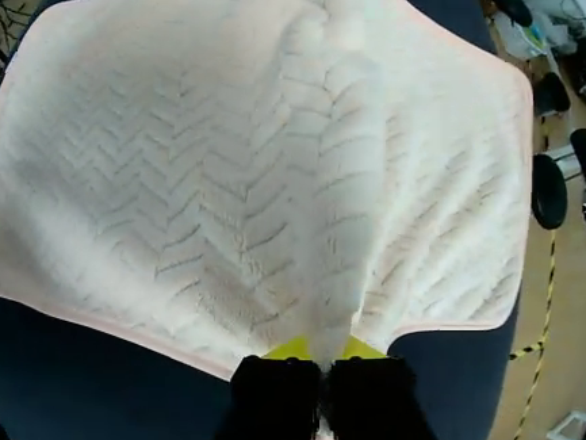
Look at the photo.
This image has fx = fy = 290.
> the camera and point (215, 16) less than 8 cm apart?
no
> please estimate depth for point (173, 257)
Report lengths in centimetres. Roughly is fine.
18 cm
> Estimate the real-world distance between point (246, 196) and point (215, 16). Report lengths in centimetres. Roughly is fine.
17 cm
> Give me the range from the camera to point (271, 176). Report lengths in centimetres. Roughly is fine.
18 cm
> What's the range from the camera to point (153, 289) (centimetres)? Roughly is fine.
17 cm
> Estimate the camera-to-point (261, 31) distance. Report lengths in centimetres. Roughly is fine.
20 cm
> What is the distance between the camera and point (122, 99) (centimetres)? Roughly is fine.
18 cm
